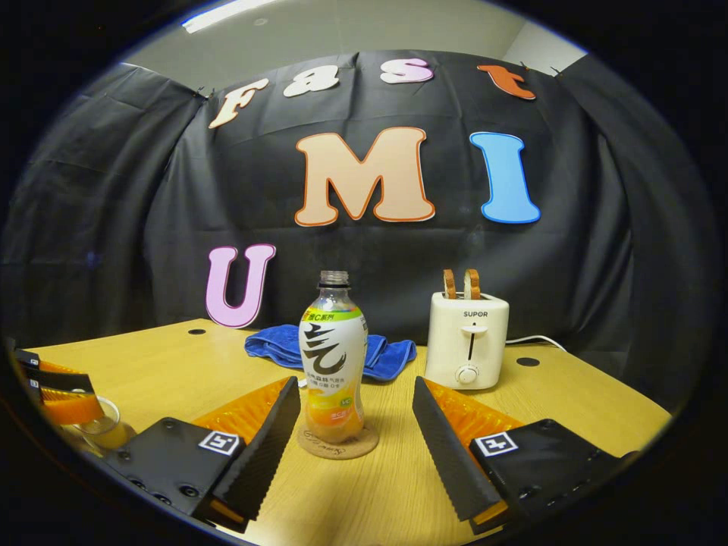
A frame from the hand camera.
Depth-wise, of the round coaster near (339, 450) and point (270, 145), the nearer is the round coaster near (339, 450).
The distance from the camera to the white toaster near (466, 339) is 34.1 cm.
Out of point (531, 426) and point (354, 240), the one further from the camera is point (354, 240).
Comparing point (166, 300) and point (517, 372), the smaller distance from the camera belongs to point (517, 372).
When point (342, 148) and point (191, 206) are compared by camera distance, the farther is point (191, 206).
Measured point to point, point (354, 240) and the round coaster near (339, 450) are 54.4 cm apart.
